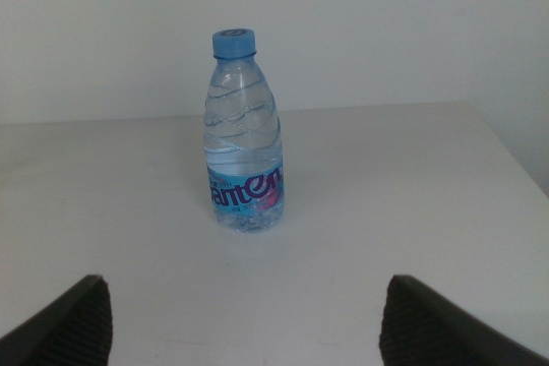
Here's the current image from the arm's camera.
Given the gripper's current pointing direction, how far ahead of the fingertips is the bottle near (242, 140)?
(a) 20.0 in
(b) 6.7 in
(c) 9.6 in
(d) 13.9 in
c
